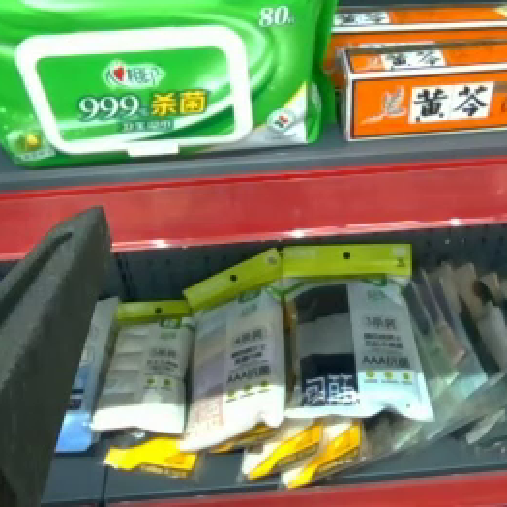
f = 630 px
Prompt: 4 cm wide hole, the white pack located at x=142, y=403 pass or not
True or false?
Response: false

Prompt: Need depth of the white pack located at x=142, y=403 from the camera. [cm]
Response: 68.0

Prompt: Give me the range from the camera to the green wipes pack located at x=138, y=55. [cm]
Response: 33.2

